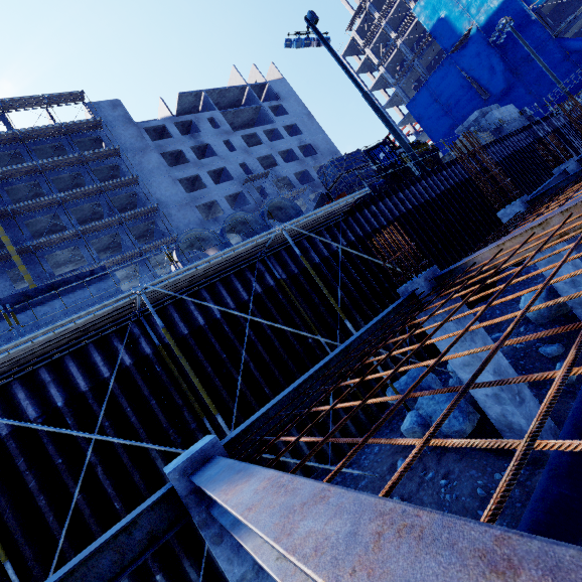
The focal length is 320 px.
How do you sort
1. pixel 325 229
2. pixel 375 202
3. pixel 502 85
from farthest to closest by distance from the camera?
pixel 502 85 → pixel 375 202 → pixel 325 229

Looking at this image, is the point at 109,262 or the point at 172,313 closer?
the point at 172,313

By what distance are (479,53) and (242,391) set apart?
52.9 meters

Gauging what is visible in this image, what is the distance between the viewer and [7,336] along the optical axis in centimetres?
927

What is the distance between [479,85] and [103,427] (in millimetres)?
54818

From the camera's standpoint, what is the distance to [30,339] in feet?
18.8

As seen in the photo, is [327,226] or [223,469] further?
[327,226]

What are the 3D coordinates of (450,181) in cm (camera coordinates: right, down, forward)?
(791, -543, 1647)

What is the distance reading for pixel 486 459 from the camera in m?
6.07

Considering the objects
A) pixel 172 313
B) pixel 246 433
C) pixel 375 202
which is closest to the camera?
pixel 246 433

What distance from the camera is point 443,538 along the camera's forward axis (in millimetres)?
817

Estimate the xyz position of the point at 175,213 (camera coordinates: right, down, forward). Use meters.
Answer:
(-13.15, -8.76, 36.34)

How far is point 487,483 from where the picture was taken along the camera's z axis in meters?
5.60

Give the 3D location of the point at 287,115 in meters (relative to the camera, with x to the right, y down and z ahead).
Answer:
(-0.64, -27.55, 51.16)

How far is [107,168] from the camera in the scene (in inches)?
1428

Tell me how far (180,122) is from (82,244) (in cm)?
2159

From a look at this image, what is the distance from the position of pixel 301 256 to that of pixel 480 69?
49488mm

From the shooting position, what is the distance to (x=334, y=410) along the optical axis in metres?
9.18

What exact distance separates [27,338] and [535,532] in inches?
310

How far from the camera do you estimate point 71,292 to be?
11038mm

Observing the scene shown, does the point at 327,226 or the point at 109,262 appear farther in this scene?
the point at 109,262

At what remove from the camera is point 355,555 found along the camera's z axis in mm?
935

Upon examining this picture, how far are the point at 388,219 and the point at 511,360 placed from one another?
685cm
